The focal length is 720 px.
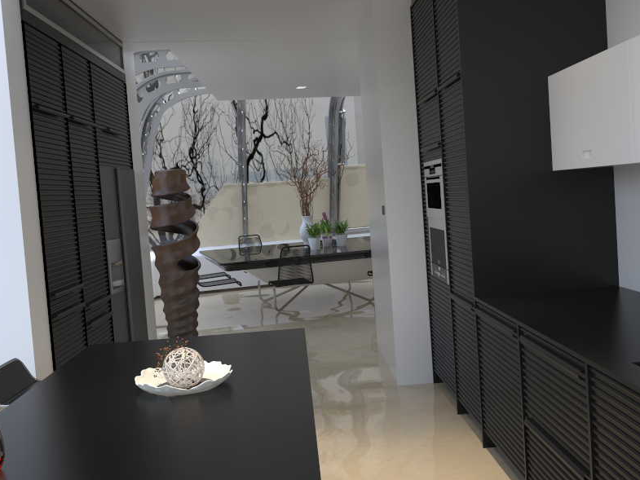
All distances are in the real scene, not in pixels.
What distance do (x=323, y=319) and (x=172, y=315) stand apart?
2028 mm

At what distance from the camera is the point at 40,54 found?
4240 millimetres

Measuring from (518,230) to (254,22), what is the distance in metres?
2.99

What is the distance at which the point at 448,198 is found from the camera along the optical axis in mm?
4511

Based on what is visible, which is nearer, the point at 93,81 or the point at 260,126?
the point at 93,81

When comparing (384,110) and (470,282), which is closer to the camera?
(470,282)

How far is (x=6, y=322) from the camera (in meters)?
3.83

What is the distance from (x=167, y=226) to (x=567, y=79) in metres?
4.45

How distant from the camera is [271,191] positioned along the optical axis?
1211 cm

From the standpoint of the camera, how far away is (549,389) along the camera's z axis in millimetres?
2912

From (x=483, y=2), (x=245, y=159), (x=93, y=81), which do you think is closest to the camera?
(x=483, y=2)

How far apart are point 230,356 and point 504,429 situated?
1.55 meters

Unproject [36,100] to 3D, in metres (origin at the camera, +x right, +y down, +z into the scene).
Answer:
(-1.62, -0.80, 4.12)

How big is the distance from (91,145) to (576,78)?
3.28m

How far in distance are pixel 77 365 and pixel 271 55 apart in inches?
195

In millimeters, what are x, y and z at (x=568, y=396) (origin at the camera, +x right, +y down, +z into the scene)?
(928, 584, 2700)

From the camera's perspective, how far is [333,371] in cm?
604

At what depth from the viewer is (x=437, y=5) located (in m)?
4.40

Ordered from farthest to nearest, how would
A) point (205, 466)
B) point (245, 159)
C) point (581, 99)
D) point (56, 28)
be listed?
point (245, 159) > point (56, 28) > point (581, 99) > point (205, 466)

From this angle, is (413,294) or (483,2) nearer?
(483,2)

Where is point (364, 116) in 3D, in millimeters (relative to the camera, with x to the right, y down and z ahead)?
(406, -1123, 6537)

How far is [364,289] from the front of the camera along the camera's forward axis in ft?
35.6

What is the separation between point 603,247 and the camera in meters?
4.01
